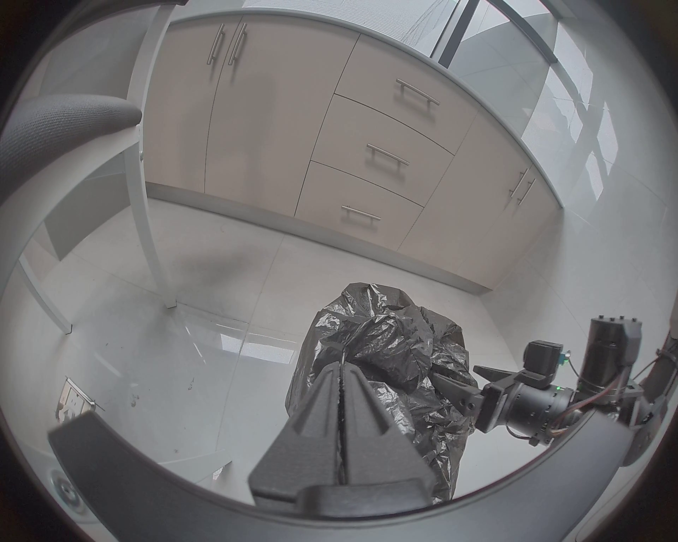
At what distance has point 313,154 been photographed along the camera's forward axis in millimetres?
525

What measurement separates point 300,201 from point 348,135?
10.90 inches

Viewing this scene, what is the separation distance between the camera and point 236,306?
0.45m

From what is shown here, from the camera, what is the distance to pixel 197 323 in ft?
1.20

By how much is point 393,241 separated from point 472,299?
737 millimetres

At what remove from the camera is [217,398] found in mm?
276

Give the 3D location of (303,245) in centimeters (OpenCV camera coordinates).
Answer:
(-14.9, -11.4, 76.4)

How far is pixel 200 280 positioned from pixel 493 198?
111.2cm

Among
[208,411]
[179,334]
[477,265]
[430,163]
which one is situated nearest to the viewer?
[208,411]

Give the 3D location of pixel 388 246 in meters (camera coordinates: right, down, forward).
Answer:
(0.213, -0.110, 0.763)

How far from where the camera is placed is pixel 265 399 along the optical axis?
31.4 cm

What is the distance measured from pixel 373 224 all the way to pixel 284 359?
559 millimetres

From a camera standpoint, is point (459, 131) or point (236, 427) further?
point (459, 131)

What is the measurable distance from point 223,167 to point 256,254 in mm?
341

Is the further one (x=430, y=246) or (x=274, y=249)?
(x=430, y=246)

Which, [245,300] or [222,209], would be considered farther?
[222,209]

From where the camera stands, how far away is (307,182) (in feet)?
1.92

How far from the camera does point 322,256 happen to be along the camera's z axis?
75.4cm

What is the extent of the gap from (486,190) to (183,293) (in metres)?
1.10

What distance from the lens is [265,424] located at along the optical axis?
0.28 metres

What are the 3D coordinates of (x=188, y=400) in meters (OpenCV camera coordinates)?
(-0.293, 0.251, 0.247)

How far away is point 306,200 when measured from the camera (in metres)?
0.63

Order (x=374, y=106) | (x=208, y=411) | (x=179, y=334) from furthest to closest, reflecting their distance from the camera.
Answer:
(x=374, y=106) > (x=179, y=334) > (x=208, y=411)
